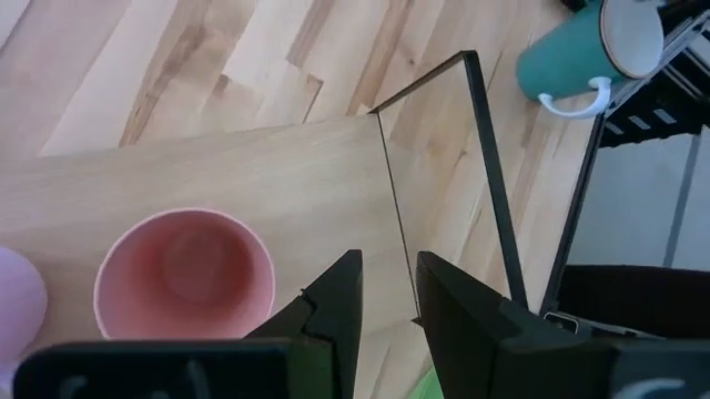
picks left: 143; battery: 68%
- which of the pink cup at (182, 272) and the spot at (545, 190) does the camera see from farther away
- The spot at (545, 190)
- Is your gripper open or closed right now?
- My gripper is open, with a gap between its two black fingers.
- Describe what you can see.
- My black gripper is above a light wooden surface with a pink cup, part of a purple-pink object, a wooden board with a dark-edged frame at its end, and a teal mug with a white handle.
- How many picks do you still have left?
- 143 picks
